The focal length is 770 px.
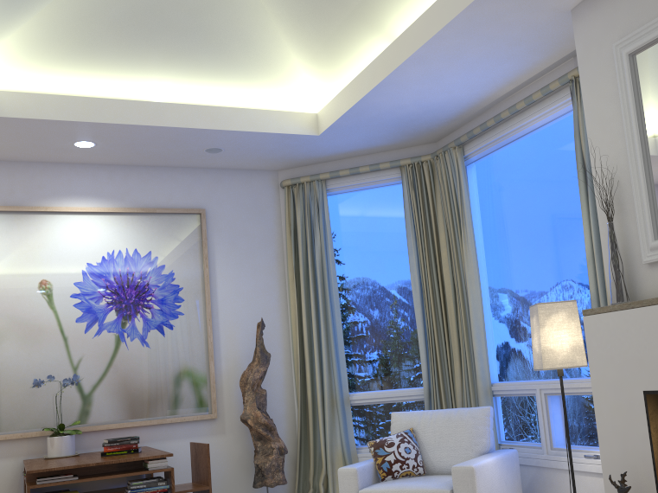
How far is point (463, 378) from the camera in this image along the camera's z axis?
4916 mm

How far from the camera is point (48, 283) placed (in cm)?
500

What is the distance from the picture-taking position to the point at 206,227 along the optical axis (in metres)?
5.44

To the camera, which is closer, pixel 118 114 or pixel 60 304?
pixel 118 114

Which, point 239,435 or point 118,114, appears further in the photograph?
point 239,435

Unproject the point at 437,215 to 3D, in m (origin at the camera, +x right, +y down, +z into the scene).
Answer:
(0.74, -0.21, 5.18)

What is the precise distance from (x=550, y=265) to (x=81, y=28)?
293cm

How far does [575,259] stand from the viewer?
4.14 metres

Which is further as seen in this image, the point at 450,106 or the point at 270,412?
the point at 270,412

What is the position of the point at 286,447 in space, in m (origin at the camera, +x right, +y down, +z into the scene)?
(-0.30, 1.42, 5.39)

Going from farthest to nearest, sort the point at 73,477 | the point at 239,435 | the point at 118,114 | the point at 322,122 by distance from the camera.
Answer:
the point at 239,435
the point at 322,122
the point at 118,114
the point at 73,477

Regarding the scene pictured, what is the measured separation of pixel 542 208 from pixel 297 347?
2.05 metres

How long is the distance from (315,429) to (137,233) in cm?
182

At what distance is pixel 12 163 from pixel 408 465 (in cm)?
317

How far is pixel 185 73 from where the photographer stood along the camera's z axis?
4687mm

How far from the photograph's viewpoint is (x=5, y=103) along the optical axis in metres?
4.31

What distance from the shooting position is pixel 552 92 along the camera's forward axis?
4204 millimetres

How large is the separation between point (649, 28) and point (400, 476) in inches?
101

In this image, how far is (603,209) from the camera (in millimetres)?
3292

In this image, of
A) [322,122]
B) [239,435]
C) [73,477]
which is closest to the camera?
[73,477]

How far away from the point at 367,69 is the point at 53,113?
1.78 metres

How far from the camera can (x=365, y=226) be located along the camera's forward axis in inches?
218

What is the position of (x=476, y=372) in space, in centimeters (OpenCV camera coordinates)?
(93, 79, 476)
